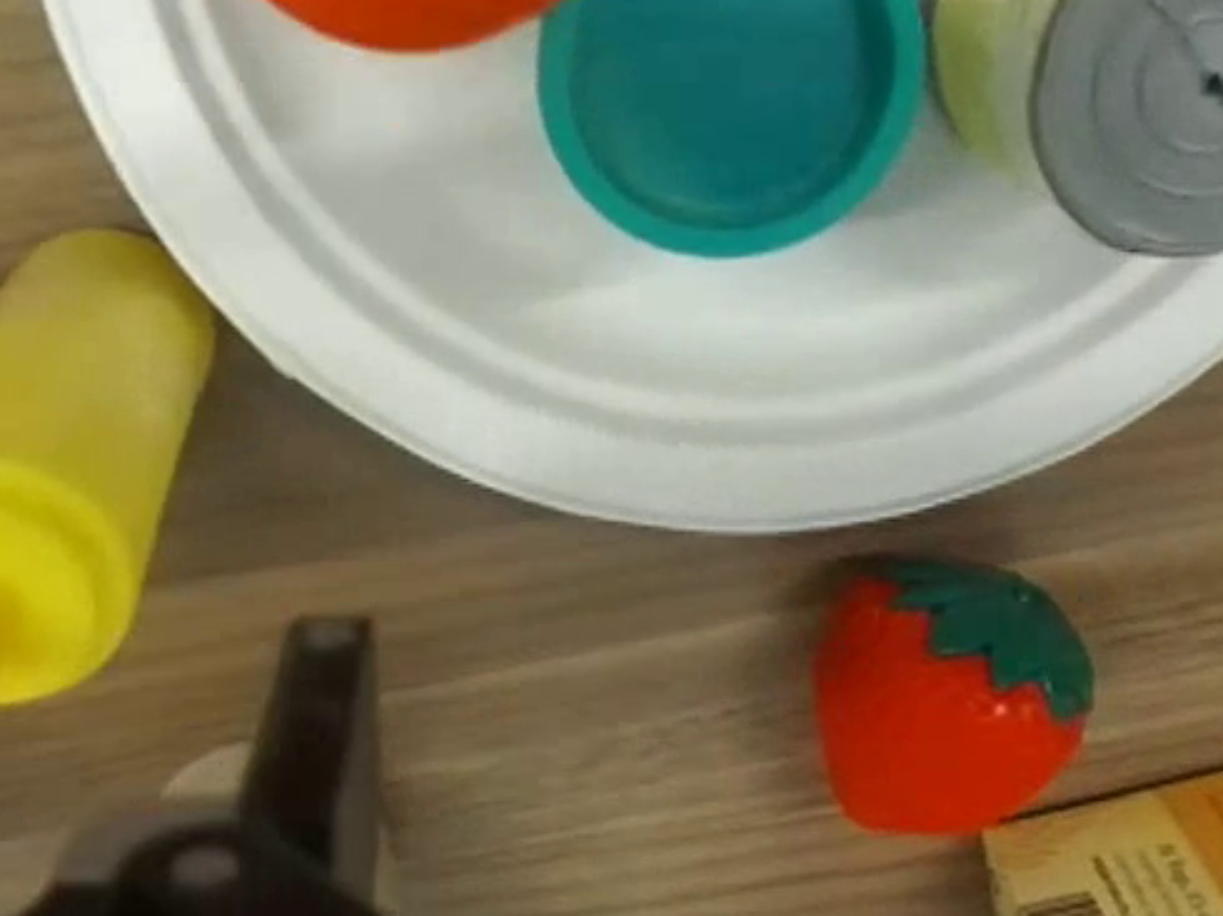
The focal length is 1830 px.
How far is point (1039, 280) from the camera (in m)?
0.30
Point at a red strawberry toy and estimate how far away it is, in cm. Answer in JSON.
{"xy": [947, 710], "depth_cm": 29.4}
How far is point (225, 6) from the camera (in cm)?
27.7
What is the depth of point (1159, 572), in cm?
33.1
